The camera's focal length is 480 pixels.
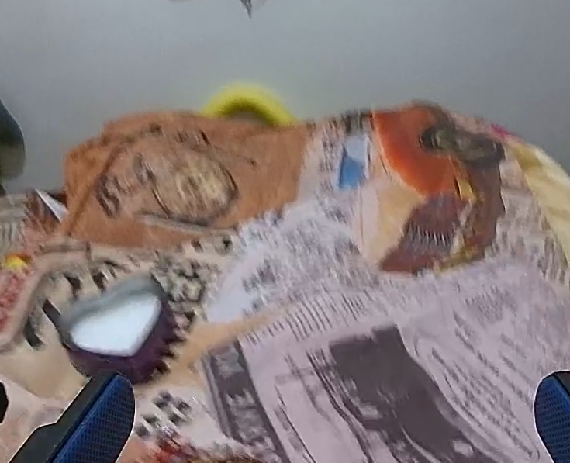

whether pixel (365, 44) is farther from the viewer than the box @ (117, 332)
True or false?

true

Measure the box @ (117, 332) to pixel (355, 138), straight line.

My estimate is 60.3 cm.

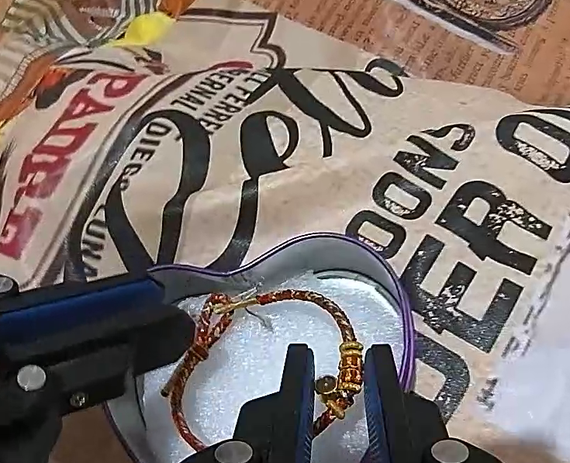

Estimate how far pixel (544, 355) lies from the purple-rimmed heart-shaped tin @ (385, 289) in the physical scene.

6.2 cm or so.

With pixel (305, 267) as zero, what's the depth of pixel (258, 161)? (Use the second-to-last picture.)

37.1 cm farther.

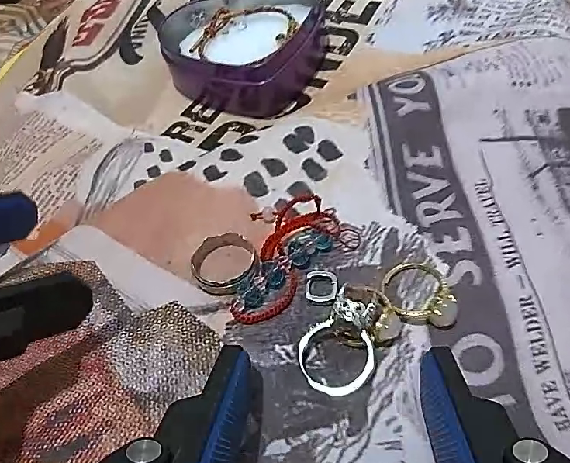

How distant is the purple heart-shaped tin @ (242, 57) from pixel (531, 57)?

~15.5 cm

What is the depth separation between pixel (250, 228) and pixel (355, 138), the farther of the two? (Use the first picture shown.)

Around 32.6 cm, I think.

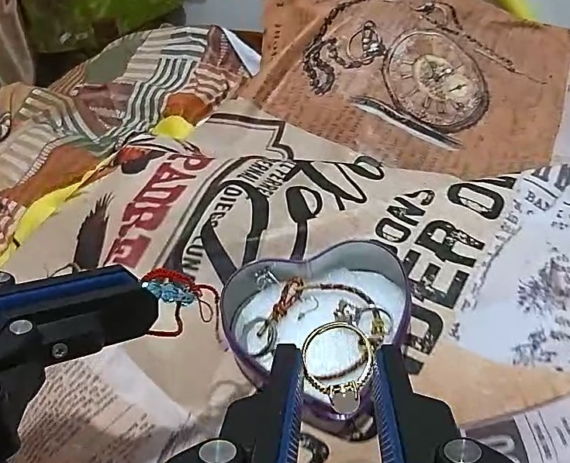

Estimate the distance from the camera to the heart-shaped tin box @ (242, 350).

It's 23.9 cm away.

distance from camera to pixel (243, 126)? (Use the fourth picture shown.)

About 51.6 cm.

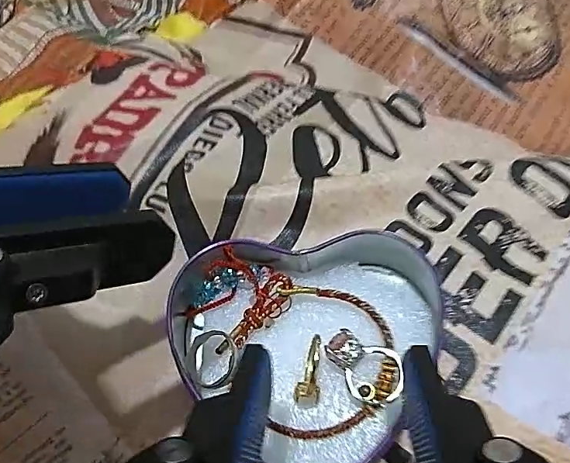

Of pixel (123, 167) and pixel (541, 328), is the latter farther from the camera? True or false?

false

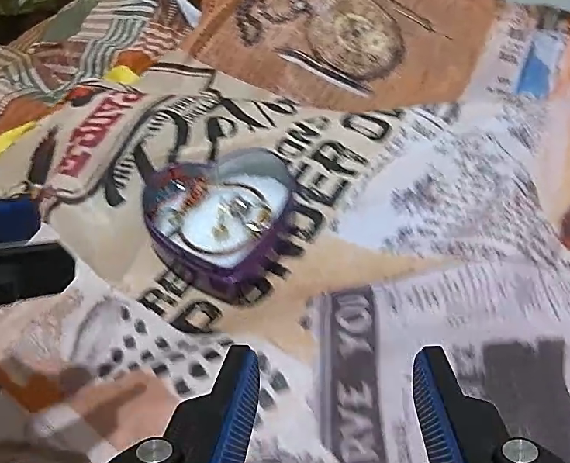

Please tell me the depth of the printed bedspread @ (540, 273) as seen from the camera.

Approximately 26.6 cm.

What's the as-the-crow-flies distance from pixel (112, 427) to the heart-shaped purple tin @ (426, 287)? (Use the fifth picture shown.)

Somewhere around 13.6 cm.

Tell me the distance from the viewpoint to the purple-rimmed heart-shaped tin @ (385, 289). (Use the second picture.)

I'd estimate 14.3 cm.

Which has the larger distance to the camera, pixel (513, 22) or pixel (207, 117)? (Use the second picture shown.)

pixel (513, 22)

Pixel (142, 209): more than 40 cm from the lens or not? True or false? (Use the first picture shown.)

true

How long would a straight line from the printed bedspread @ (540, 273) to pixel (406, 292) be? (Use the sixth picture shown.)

About 9.4 cm.

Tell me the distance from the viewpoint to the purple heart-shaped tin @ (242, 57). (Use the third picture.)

Roughly 25.9 cm.

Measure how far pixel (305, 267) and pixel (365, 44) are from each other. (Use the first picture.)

~116.6 cm

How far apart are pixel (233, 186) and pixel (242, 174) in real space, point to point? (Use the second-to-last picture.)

About 0.9 cm, straight-line.

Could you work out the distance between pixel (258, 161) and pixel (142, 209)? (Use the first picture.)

Roughly 22.7 cm.

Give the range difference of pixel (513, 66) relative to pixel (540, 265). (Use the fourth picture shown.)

About 26.9 cm further away.

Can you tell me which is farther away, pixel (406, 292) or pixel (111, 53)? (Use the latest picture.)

I think pixel (111, 53).

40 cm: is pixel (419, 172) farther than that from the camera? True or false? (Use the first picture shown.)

true

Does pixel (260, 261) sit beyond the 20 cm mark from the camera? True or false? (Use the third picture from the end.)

true

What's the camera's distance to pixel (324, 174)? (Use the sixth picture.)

34.9 cm.

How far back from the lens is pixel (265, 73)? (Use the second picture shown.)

The camera is 26.1 cm from pixel (265, 73).

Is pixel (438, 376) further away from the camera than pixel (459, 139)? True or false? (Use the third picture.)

false

